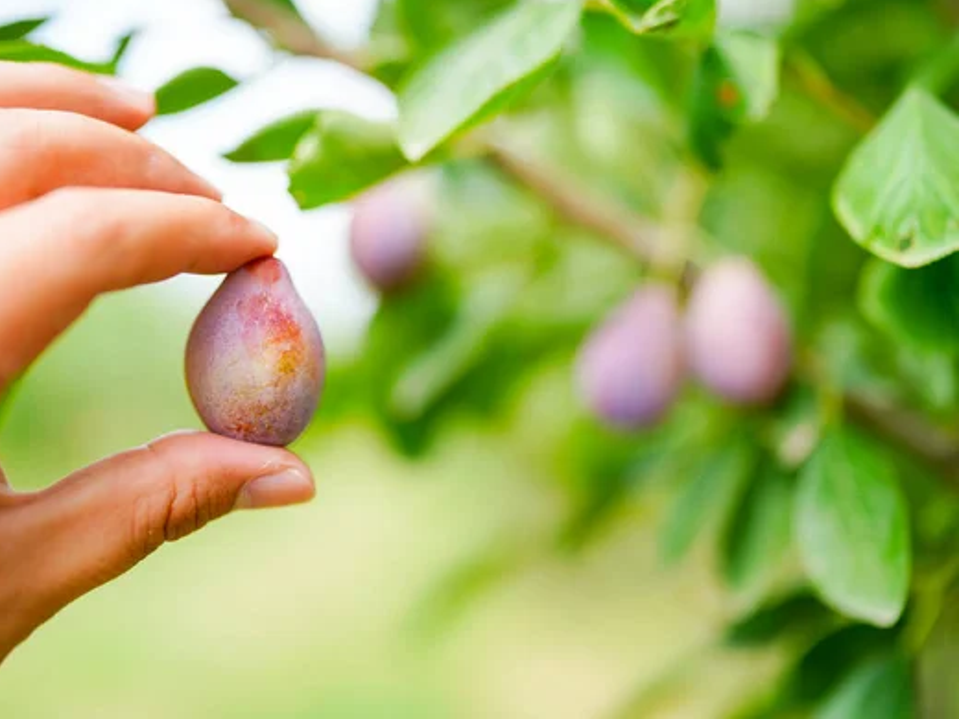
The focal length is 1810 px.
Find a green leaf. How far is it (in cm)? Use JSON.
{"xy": [854, 530], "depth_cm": 48.4}
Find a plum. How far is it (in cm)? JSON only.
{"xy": [257, 358], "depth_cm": 40.3}
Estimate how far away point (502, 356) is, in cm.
67.1
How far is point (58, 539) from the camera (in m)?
0.392
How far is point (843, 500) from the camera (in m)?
0.497
